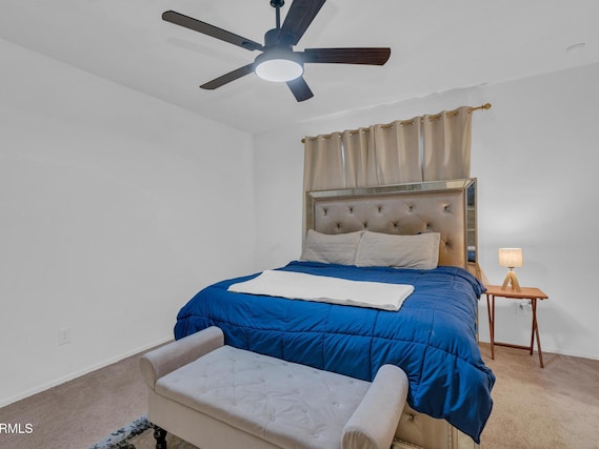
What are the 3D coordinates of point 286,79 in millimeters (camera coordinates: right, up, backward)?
(-77, 873, -1808)

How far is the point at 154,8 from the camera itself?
5.70ft

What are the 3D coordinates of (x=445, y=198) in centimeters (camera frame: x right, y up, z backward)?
(138, 25, -288)

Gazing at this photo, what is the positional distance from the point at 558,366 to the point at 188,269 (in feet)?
11.2

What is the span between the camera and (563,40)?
7.03ft

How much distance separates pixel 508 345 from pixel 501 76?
2.40m

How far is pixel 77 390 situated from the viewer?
2107 millimetres

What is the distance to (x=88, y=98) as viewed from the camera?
2439 millimetres

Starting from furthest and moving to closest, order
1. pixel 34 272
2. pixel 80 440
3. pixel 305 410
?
1. pixel 34 272
2. pixel 80 440
3. pixel 305 410

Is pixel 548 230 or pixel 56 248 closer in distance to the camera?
pixel 56 248

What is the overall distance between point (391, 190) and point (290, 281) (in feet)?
5.42

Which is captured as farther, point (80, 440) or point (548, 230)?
point (548, 230)

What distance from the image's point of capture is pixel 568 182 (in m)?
2.58

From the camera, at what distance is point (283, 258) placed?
3.92 m

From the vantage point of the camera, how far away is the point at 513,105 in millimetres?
2744

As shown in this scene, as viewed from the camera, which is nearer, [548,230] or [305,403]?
[305,403]

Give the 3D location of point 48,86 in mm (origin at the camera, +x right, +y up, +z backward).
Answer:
(-1871, 1029, -2211)

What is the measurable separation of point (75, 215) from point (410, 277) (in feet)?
8.56

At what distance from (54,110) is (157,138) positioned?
851 millimetres

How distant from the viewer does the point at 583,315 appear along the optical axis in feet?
8.40

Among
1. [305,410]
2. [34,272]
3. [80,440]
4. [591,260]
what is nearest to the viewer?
[305,410]

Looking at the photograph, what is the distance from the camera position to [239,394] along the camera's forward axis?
1.26m

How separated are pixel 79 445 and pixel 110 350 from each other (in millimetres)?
1058
